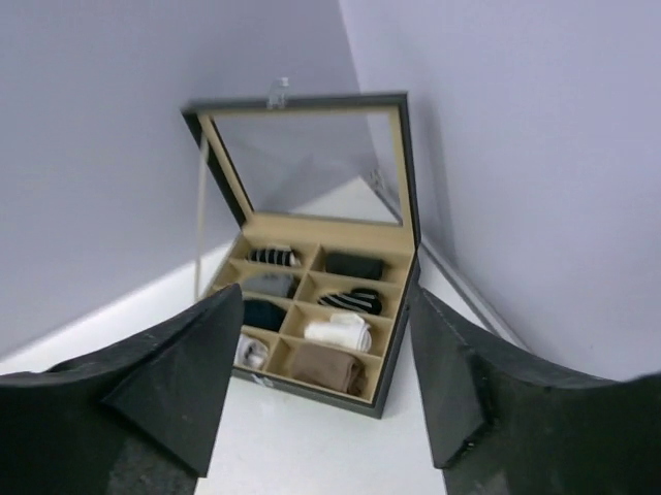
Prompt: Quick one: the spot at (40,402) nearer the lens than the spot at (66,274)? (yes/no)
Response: Yes.

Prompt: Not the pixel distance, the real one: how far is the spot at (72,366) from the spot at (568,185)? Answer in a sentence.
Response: From the spot at (72,366) to the spot at (568,185) it is 0.365 meters.

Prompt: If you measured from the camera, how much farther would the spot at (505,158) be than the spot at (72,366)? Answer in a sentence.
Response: The spot at (505,158) is more remote from the camera than the spot at (72,366) by 0.330 meters.

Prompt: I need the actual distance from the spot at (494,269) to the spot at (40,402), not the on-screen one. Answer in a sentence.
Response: The spot at (494,269) and the spot at (40,402) are 0.562 meters apart.

